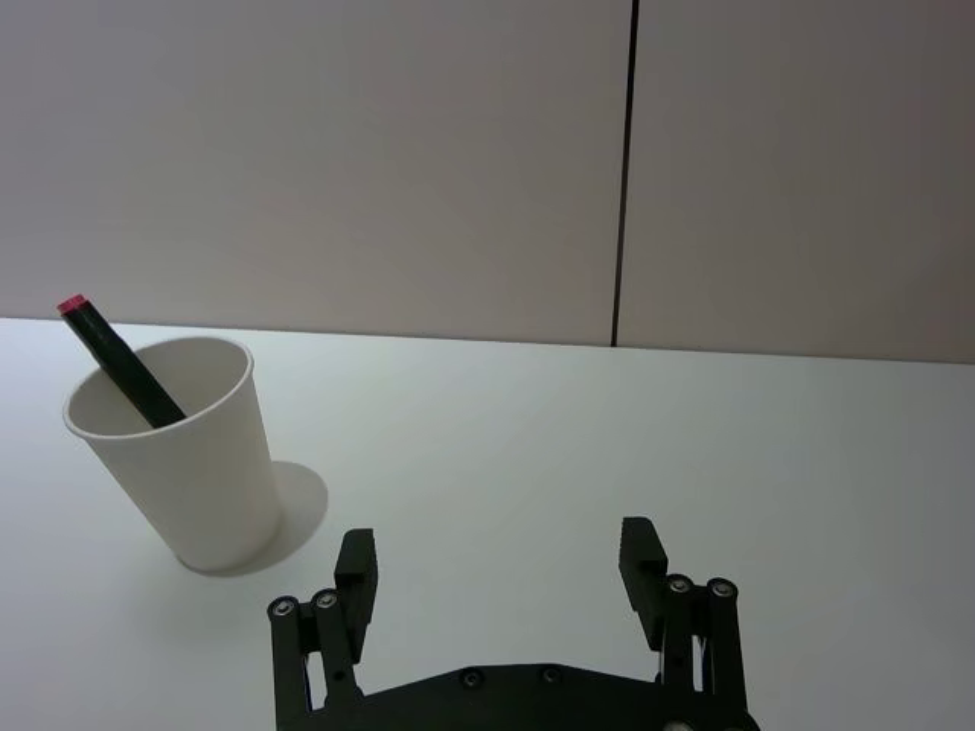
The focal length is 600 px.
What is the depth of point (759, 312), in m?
0.46
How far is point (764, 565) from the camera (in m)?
0.33
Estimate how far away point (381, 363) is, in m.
0.50
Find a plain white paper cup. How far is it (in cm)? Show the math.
Position in the image: (198, 478)
Opposite edges: (132, 499), (254, 395)
Size in pixels = √((254 - 132)² + (499 - 395)²) = 160 px
Real size ≈ 7.7 cm
Depth = focal length · real size / size in pixels = 600 · 7.7 / 160 = 28.9 cm
